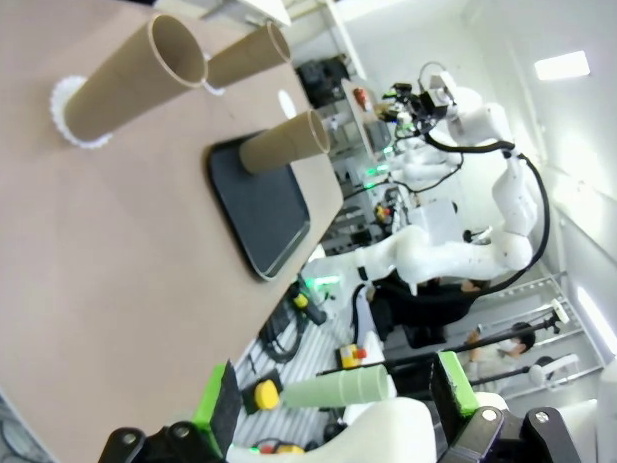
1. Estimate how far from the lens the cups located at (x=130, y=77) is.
285 millimeters.
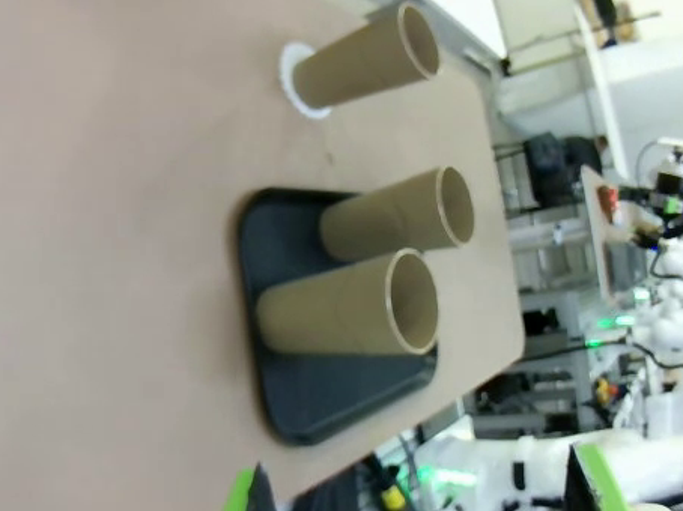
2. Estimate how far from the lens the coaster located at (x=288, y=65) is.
617 millimeters.
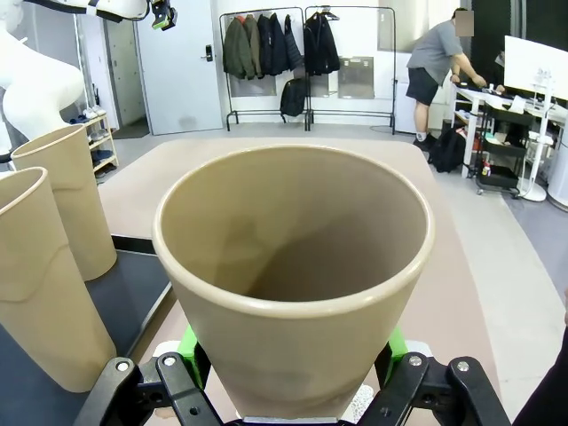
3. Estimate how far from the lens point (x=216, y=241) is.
119 millimeters.
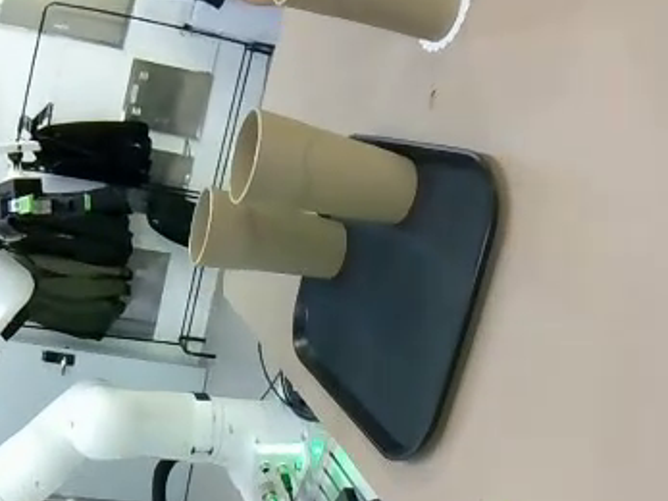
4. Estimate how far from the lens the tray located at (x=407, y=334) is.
610 millimeters.
